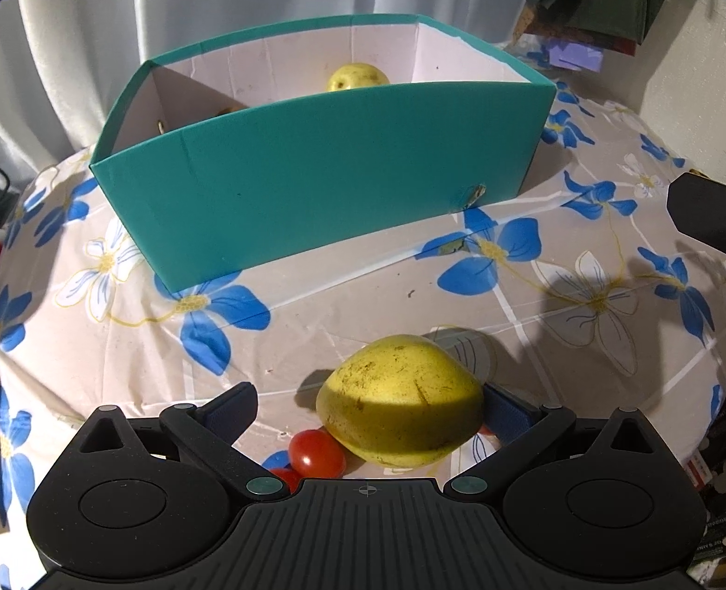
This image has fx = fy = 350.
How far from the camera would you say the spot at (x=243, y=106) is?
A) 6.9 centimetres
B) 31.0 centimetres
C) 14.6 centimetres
B
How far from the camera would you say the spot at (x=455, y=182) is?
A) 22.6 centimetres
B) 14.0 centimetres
A
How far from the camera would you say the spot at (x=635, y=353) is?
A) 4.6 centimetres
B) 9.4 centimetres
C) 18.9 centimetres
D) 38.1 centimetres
C
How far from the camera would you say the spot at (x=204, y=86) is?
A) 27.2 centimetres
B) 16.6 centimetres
A
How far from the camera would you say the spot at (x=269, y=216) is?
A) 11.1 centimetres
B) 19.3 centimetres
B
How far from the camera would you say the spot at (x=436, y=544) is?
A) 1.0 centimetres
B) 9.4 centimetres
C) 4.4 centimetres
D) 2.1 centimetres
C
